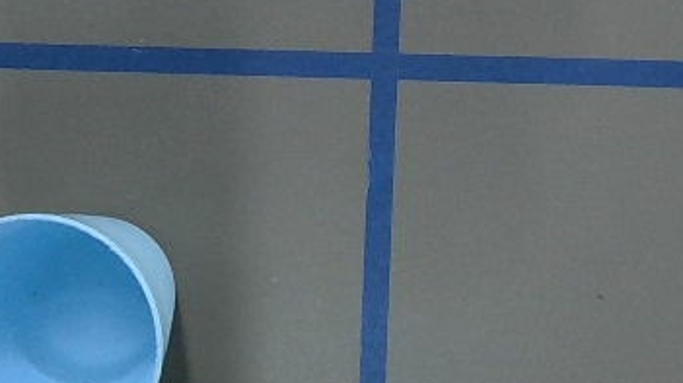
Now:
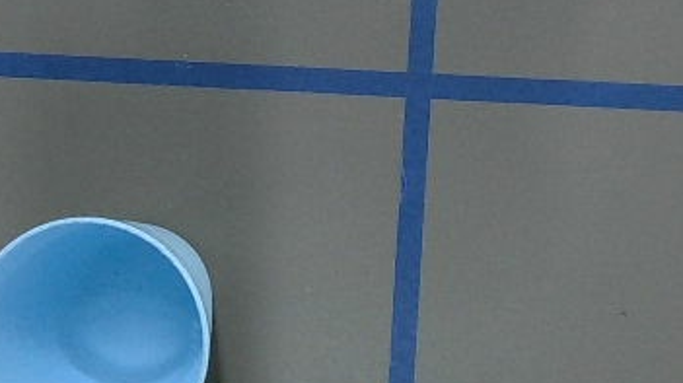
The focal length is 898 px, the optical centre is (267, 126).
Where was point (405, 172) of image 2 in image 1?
[373, 156]
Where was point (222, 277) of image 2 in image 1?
[186, 269]
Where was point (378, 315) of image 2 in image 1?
[348, 305]
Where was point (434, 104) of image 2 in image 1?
[401, 85]
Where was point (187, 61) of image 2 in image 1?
[144, 46]
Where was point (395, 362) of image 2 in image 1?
[367, 353]
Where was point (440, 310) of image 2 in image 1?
[412, 298]
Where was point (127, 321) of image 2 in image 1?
[89, 317]
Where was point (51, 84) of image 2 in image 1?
[4, 74]
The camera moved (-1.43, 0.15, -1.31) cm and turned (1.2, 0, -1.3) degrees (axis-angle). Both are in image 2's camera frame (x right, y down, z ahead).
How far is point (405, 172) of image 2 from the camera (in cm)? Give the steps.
Match in image 1: (373, 156)
Lens distortion: small
Corrected for the turn = (373, 156) rotated by (-1.2, 0, 1.3) degrees = (372, 177)
Disparity in x = 372 - 405 = -33 px
Pixels from centre = 372 - 267 = 105 px
Depth = (focal length × move right - pixels from centre × move ahead) / disparity = (898 × (-1.43) - 105 × (-1.31)) / (-33) = (-1284.14 - (-137.55)) / (-33) = -1146.59 / (-33) = 34.7 cm
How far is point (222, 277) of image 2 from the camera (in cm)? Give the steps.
Match in image 1: (186, 269)
Lens distortion: small
Corrected for the turn = (186, 269) rotated by (-1.2, 0, 1.3) degrees = (182, 286)
Disparity in x = 182 - 222 = -40 px
Pixels from centre = 182 - 267 = -85 px
Depth = (focal length × move right - pixels from centre × move ahead) / disparity = (898 × (-1.43) - (-85) × (-1.31)) / (-40) = (-1284.14 - 111.35) / (-40) = -1395.49 / (-40) = 34.9 cm
